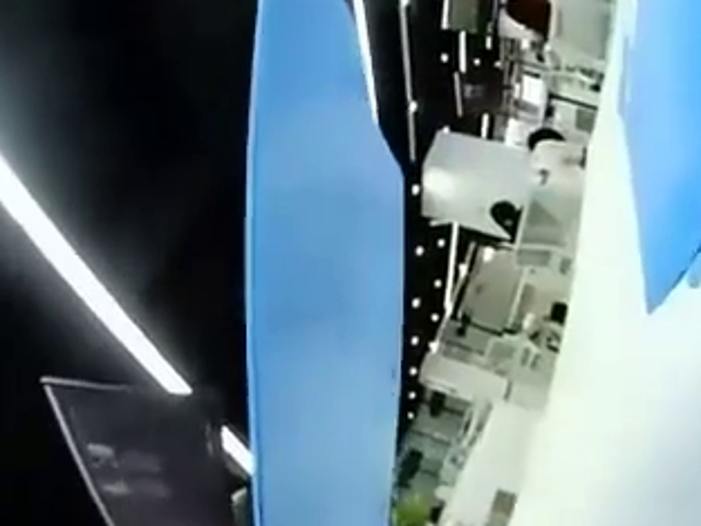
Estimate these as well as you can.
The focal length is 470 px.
Estimate the distance from the camera to the point at 572,186. Use m.

2.49 m

What's the z-distance of the point at 458,245 from the camera, in m?

5.78 m

Measure the point at 135,193 to the point at 648,200, straight line. Use m.

2.66 m

